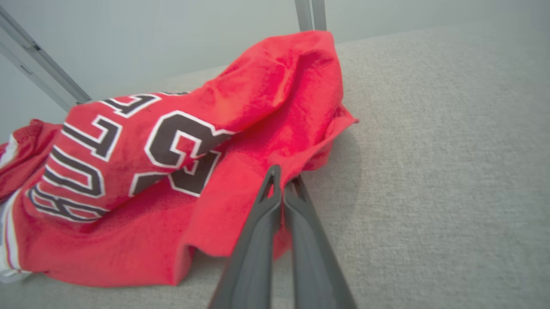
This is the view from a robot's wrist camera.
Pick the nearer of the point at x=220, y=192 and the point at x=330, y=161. The closer one is the point at x=220, y=192.
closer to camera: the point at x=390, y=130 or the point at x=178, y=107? the point at x=178, y=107
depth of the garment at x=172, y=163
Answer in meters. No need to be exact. Maybe 0.15 m.
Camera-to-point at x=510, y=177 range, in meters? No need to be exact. Around 0.14 m.
